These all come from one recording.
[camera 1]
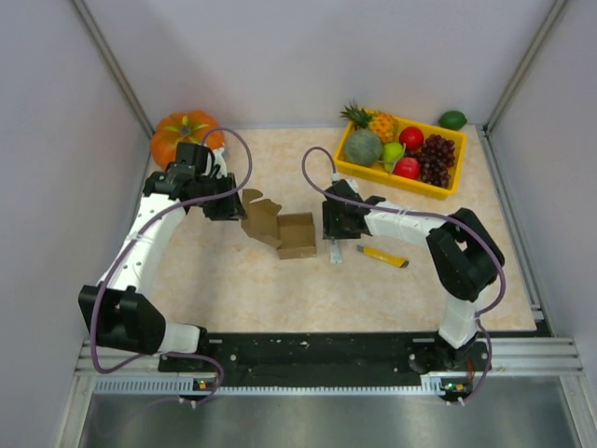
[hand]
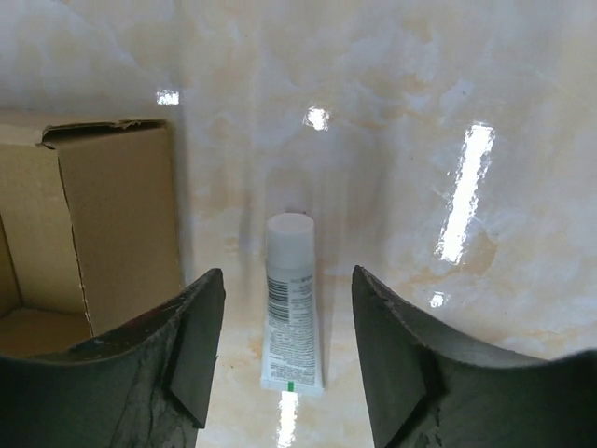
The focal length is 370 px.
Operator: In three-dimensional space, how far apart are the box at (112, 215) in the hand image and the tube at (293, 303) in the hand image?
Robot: Approximately 0.081 meters.
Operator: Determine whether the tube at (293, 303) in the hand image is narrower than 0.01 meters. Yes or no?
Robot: No.
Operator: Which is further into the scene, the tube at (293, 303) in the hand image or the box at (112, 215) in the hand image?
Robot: Farther: the tube
